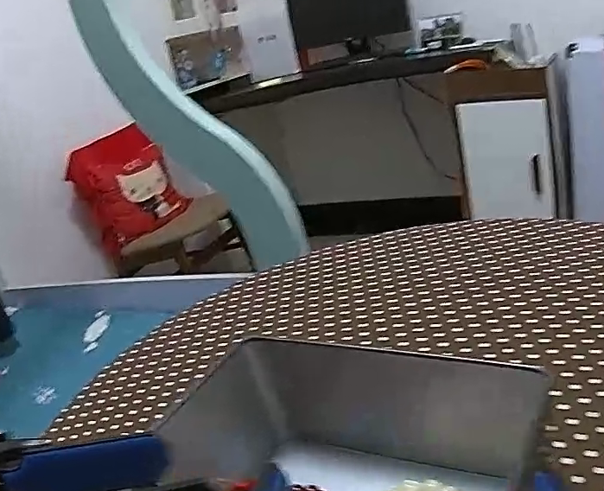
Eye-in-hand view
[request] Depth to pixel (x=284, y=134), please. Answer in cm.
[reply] about 255.0 cm
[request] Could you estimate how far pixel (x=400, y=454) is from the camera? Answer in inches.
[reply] about 9.1 in
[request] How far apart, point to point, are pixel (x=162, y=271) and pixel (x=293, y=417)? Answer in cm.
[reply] about 198.7 cm
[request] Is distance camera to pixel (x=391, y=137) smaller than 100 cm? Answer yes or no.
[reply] no
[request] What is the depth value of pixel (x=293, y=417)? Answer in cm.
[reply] about 26.2 cm
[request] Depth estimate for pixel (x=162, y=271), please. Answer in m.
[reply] about 2.164 m
